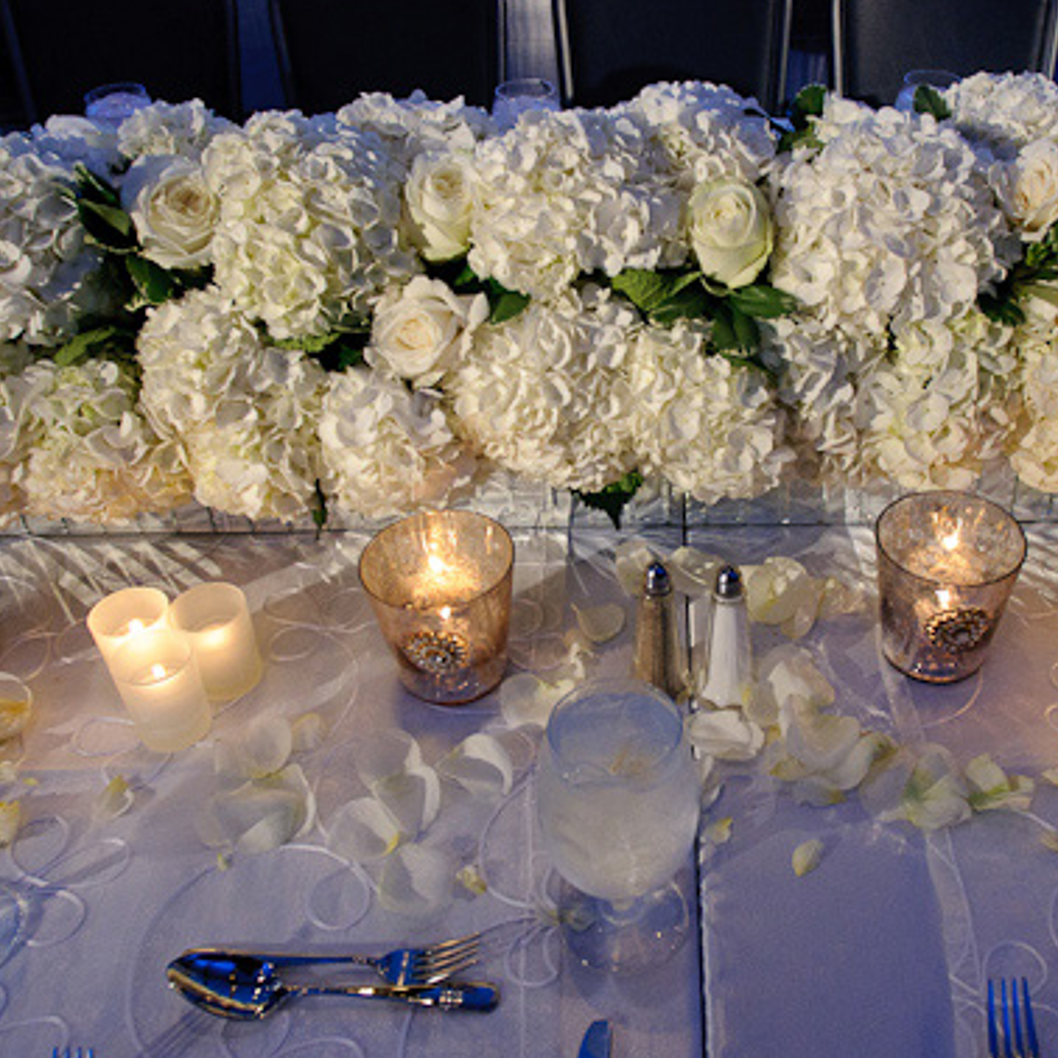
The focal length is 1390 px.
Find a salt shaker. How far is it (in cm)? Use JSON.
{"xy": [726, 645], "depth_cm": 97.9}
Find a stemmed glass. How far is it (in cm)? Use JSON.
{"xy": [619, 821], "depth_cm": 77.8}
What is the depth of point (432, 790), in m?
0.947
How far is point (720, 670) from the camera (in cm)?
98.9
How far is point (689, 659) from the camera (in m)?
1.005
